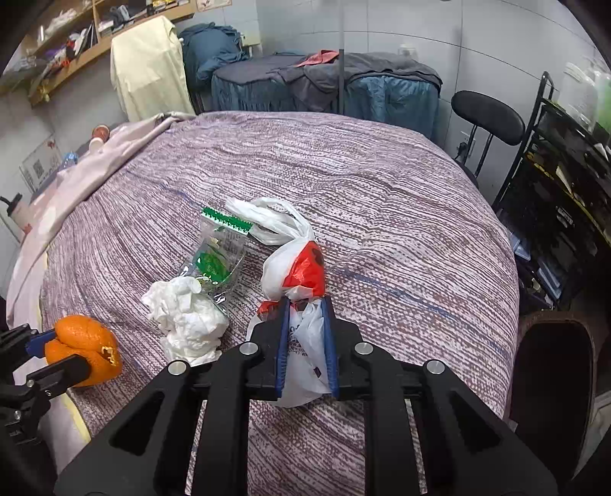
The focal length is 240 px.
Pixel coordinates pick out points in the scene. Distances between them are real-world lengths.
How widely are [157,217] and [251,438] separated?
0.22 meters

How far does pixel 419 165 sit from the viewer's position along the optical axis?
18.8cm

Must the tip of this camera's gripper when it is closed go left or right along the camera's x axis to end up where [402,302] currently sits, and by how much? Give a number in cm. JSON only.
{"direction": "right", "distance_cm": 5.1}

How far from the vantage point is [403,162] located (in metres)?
0.19

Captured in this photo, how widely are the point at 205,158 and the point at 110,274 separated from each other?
0.588 ft

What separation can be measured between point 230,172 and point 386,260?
0.18 m

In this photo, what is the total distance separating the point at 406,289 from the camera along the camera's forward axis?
0.400 feet

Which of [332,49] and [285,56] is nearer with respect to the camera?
[332,49]

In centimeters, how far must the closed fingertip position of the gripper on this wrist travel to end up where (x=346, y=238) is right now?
5.4

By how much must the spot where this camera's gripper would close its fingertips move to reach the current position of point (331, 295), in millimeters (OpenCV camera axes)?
(13, -8, 6)

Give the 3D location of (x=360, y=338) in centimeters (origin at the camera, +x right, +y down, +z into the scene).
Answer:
(2.1, 3.6, 8.6)

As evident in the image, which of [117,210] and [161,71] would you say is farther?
[161,71]

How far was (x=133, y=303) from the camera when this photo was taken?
0.542ft

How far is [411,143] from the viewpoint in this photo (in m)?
0.22

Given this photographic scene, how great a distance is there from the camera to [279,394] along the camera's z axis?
64mm

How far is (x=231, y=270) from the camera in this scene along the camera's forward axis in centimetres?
16.0

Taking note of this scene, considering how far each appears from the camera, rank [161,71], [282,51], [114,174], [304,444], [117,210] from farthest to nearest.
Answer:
[282,51]
[161,71]
[114,174]
[117,210]
[304,444]

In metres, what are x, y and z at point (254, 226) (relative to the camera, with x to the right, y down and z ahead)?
(-0.038, -0.015, 0.169)

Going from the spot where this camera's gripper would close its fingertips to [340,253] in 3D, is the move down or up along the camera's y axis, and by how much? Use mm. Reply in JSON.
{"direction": "up", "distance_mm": 33}

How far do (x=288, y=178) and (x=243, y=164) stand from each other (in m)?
0.07

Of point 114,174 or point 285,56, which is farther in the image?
point 285,56

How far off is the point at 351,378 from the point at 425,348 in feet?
0.19

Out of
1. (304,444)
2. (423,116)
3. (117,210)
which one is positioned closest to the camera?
(304,444)

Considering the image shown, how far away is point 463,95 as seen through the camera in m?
0.57

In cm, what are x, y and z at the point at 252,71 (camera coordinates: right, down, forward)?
(-29.0, -94.0, 98.2)

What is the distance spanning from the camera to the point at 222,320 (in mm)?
150

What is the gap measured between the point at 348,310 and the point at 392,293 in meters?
0.03
